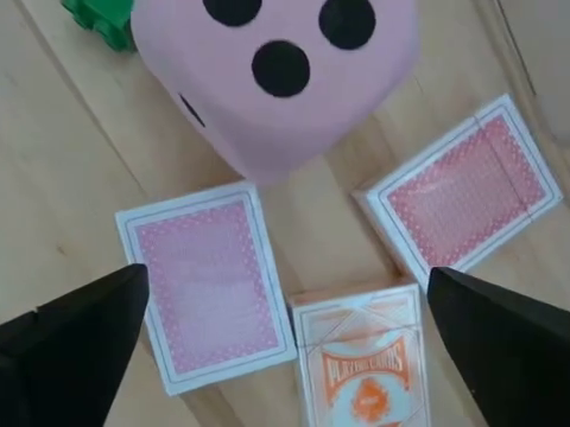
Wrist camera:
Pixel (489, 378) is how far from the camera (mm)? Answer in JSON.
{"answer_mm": 88}
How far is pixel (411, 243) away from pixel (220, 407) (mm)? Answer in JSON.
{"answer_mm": 133}
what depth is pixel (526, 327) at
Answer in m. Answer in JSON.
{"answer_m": 0.078}
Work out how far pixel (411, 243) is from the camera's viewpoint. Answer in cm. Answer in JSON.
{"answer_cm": 20.2}
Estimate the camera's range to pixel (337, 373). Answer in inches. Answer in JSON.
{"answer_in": 7.8}
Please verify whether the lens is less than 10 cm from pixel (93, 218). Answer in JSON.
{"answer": false}
